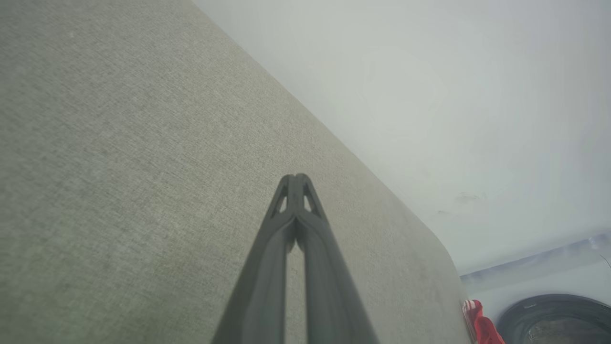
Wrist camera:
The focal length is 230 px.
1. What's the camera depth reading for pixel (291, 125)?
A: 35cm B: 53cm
A
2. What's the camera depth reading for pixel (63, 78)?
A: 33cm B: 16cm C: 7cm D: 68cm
B
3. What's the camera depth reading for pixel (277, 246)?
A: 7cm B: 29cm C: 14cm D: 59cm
A
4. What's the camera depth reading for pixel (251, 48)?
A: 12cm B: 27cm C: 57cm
C
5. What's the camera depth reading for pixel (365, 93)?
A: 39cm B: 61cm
B
